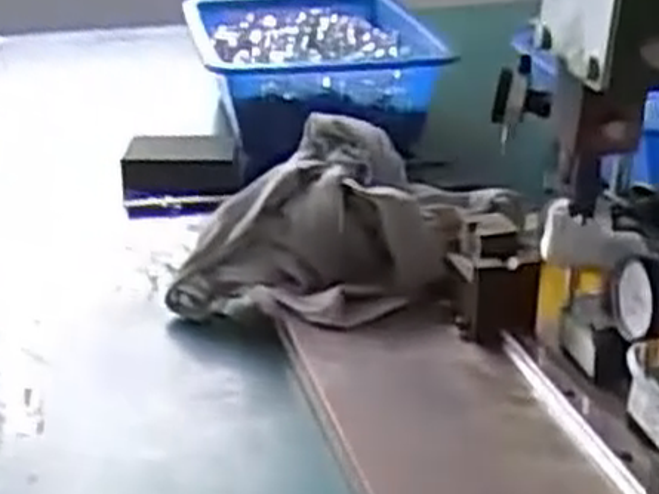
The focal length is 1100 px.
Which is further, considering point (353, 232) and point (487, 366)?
point (353, 232)

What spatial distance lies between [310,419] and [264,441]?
0.030 meters

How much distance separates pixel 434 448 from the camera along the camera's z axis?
1.995ft

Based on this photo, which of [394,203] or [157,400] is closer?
[157,400]

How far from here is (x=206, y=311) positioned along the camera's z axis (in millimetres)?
764

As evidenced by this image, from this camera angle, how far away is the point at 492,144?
960mm

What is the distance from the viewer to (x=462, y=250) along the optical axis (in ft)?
2.315

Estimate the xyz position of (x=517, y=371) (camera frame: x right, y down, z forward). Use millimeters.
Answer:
(112, 74, 656)

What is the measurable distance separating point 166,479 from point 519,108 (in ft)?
1.192

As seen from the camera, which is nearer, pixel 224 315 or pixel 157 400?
pixel 157 400

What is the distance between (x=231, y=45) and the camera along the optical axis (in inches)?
45.36

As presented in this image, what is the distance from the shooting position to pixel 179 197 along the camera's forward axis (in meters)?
0.938

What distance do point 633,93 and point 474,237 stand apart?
0.791 feet

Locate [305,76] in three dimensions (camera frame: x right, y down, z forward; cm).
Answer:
(-2.2, -15.8, 101.8)

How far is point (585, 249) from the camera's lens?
20.51 inches

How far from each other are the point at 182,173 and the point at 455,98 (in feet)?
0.842

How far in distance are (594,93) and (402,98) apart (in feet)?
1.934

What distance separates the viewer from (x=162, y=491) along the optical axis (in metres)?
0.582

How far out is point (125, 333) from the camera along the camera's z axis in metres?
0.749

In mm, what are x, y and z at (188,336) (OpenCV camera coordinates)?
(-96, 61, 754)

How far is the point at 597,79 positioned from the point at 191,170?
0.581 m
